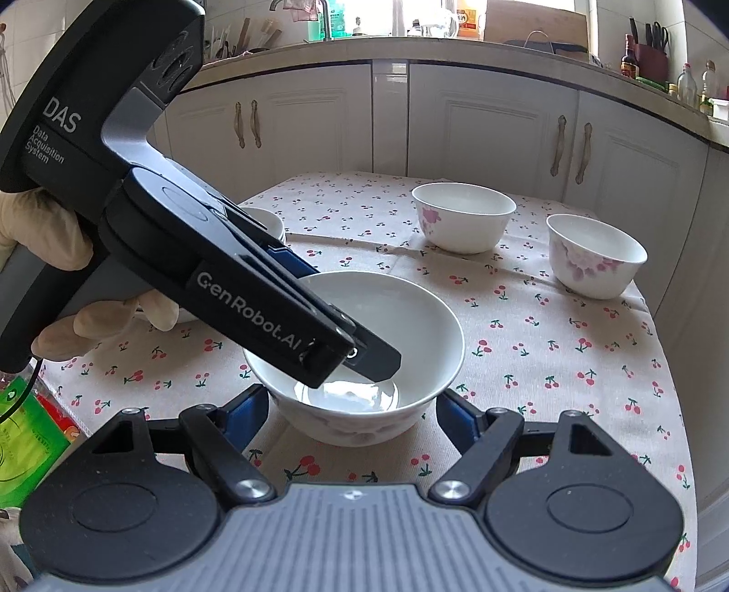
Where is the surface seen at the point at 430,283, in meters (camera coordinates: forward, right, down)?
(0.292, 0.067, -0.026)

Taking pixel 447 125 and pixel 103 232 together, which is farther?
pixel 447 125

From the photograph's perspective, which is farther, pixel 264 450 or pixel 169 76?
pixel 264 450

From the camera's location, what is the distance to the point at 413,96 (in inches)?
25.00

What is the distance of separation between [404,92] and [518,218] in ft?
1.426

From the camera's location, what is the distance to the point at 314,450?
0.165 metres

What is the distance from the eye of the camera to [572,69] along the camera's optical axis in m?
0.425

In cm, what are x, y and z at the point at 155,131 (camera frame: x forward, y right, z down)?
(93.3, -71.0, -64.7)

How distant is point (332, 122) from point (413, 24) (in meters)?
0.561

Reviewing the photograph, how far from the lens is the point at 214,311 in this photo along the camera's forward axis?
0.081m

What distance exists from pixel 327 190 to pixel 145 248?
478 mm

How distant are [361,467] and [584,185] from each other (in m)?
0.753

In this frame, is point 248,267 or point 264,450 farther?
point 264,450

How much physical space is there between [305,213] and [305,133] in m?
0.474

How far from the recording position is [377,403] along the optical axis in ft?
0.537

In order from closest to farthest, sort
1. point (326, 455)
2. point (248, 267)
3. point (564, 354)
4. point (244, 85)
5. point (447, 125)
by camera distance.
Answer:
point (248, 267)
point (326, 455)
point (564, 354)
point (447, 125)
point (244, 85)

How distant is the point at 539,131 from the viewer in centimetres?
57.2

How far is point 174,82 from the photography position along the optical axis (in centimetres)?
10.2

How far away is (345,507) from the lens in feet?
0.174

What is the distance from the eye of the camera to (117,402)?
18.8 cm

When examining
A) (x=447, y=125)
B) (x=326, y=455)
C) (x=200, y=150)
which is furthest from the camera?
(x=200, y=150)

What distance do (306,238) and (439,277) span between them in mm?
154

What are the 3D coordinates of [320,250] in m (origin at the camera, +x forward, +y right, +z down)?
(0.350, -0.036, -0.065)
